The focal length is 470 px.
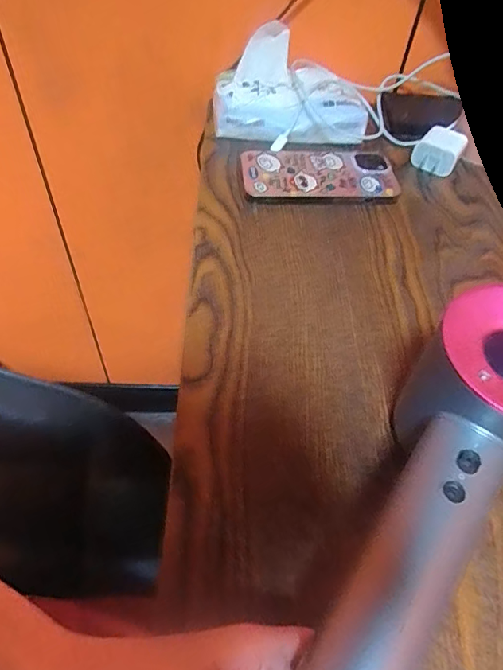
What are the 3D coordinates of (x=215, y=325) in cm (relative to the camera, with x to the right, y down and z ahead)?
(-2.6, -0.7, 33.3)

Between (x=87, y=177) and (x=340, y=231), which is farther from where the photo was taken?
(x=87, y=177)

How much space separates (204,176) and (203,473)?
0.927ft

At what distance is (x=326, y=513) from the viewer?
26.0cm

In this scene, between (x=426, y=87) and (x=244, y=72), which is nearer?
(x=244, y=72)

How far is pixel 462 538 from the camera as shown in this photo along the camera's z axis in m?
0.190

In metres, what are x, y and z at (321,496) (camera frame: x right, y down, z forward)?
(0.040, 0.092, 0.267)

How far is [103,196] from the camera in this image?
2.143ft

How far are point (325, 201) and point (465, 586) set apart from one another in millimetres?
308

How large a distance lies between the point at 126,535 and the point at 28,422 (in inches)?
5.89

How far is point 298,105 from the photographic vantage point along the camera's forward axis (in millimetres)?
448

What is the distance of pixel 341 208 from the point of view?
417 mm

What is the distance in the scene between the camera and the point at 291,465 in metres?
0.278

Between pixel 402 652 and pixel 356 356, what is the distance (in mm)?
187

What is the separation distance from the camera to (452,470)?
0.198m

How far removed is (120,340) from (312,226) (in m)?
0.581

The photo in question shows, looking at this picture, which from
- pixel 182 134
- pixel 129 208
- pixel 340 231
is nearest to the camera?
pixel 340 231

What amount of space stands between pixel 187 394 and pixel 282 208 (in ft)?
0.653

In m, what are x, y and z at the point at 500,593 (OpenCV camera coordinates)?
(0.128, 0.133, 0.241)

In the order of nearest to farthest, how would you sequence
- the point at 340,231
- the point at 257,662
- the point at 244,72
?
the point at 257,662 < the point at 340,231 < the point at 244,72

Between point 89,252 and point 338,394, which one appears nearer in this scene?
point 338,394

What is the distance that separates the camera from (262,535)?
0.253 metres

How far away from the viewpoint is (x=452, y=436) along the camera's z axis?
20.9 centimetres
